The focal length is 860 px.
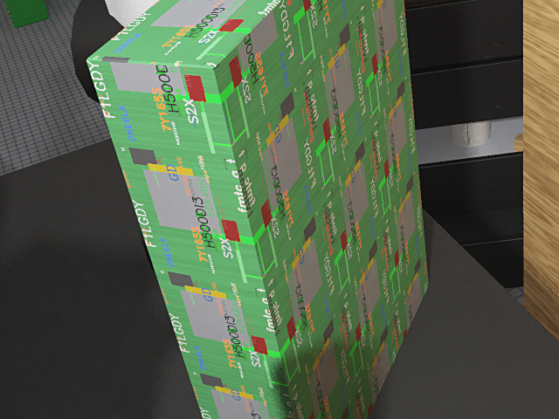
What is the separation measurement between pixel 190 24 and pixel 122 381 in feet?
1.03

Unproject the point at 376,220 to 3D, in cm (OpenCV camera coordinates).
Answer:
(5.5, 0.6, 49.2)

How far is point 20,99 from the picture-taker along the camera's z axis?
8.301 feet

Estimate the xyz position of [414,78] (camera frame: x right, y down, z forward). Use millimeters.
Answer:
(235, -228, 1507)

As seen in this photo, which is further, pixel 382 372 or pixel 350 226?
pixel 382 372

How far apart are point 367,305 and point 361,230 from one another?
0.05 m

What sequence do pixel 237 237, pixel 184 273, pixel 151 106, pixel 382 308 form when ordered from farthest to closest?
pixel 382 308 → pixel 184 273 → pixel 237 237 → pixel 151 106

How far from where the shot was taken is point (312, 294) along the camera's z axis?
0.42 meters

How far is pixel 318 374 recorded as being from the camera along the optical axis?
0.44 metres

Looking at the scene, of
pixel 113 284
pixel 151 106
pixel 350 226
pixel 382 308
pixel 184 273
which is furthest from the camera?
pixel 113 284

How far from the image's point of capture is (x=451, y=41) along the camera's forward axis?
146.4 cm

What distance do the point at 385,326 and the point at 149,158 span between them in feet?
0.77

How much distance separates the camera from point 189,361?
43.0cm

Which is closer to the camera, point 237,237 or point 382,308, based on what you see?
point 237,237

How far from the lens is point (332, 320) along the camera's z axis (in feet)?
1.47

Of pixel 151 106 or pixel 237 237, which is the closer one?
pixel 151 106

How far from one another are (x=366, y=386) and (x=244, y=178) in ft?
0.71

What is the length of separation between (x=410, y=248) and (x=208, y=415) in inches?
7.10

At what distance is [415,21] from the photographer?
56.85 inches

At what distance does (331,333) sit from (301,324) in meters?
0.04

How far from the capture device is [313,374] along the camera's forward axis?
0.43 m

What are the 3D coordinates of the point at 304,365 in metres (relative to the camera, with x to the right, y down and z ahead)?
(0.012, 0.076, 0.423)

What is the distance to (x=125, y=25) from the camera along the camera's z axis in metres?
0.55
